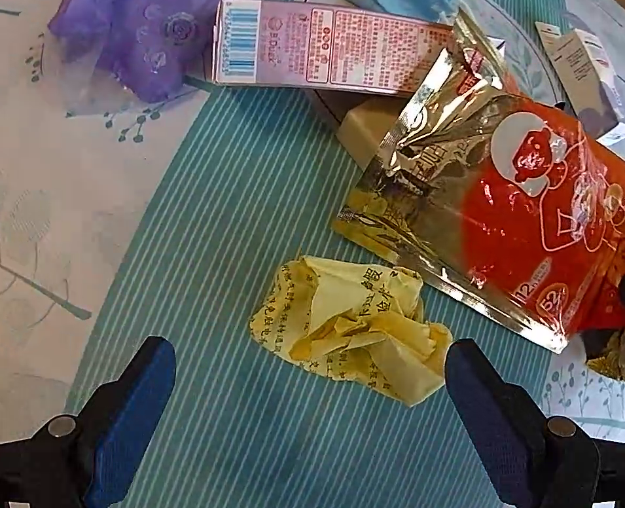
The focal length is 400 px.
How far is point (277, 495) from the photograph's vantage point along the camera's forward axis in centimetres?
15.7

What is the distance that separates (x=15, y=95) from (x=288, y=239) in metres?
0.178

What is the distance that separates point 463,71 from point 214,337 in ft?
0.519

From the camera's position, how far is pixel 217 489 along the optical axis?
153 mm

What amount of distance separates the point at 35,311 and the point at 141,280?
0.056 metres

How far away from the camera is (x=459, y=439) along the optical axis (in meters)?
0.178

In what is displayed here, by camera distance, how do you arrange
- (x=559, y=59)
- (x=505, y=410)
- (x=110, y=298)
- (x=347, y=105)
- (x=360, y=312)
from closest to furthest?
1. (x=505, y=410)
2. (x=360, y=312)
3. (x=110, y=298)
4. (x=347, y=105)
5. (x=559, y=59)

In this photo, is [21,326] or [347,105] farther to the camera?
[347,105]

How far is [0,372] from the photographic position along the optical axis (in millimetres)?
141

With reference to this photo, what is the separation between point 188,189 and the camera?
17.8 cm

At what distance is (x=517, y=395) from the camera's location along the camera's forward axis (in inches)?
3.19

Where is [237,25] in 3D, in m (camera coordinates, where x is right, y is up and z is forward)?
(-0.030, 0.091, 0.141)

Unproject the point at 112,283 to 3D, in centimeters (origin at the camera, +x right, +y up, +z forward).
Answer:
(-8.9, -1.3, 16.3)

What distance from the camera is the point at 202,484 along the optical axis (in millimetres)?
152

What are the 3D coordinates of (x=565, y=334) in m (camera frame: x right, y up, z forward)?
(0.140, -0.045, 0.188)

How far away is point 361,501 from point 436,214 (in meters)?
0.138

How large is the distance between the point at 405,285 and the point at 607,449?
92mm

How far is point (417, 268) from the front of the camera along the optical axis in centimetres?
18.2

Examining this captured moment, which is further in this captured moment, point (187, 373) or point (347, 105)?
point (347, 105)

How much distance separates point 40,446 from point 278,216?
141 millimetres

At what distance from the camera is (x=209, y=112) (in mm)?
189

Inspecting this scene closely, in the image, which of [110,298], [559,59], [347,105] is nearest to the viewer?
[110,298]

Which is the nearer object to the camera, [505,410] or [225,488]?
[505,410]
